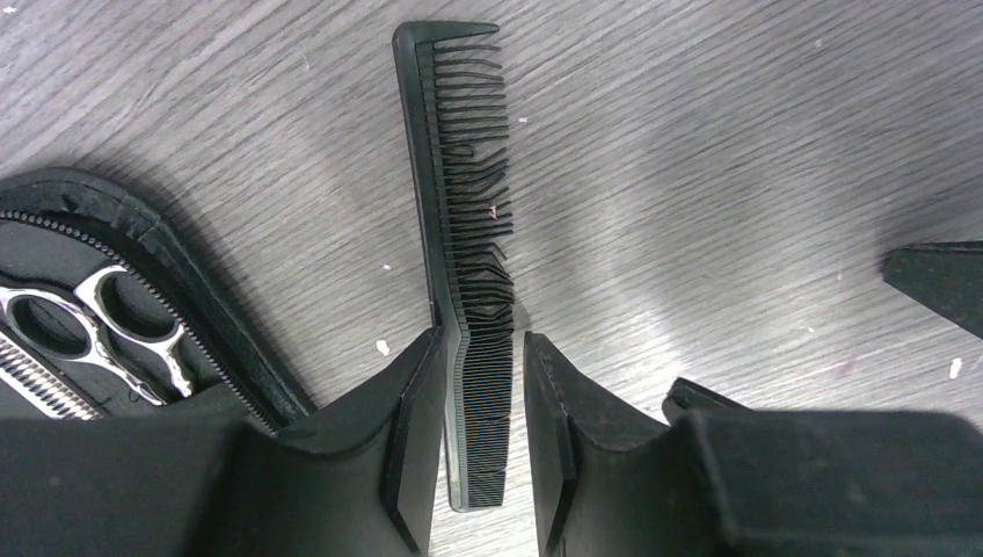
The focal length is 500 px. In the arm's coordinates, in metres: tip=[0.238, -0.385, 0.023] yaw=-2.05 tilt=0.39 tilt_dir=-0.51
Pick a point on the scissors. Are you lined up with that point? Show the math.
Scissors: pixel (80, 302)
Spot straight below the gripper: (480, 329)
Error right in the picture: about -0.112 m
Error up in the picture: about 0.015 m
Picture right, in the arm's axes = (cos(yaw), sin(yaw)) = (cos(-2.05), sin(-2.05)) = (-0.461, -0.887)
Picture up, in the arm's axes = (-sin(yaw), cos(yaw)) = (0.887, -0.461)
Move = error right * picture right + error up * picture up = -0.112 * (-0.461, -0.887) + 0.015 * (0.887, -0.461) = (0.065, 0.092) m
New position = tip + move = (0.238, -0.385) + (0.065, 0.092) = (0.303, -0.293) m
Distance to move = sqrt(0.065^2 + 0.092^2) = 0.113 m
Lined up (within 0.02 m)? 0.113 >= 0.02, so no
